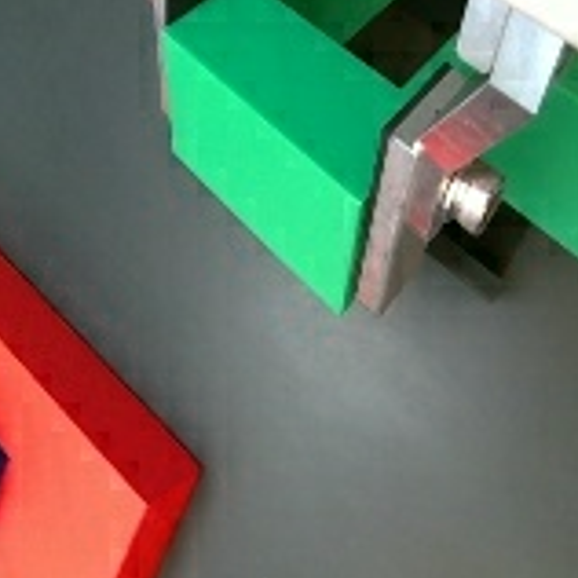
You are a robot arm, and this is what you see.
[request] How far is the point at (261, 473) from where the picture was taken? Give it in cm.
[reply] 26.4 cm
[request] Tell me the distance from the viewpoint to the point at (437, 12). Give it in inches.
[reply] 9.0 in
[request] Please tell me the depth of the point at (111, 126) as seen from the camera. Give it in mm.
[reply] 287 mm
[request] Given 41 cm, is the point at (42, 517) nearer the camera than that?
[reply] Yes
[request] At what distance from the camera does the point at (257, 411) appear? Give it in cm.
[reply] 26.4 cm
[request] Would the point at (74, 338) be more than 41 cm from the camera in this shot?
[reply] No
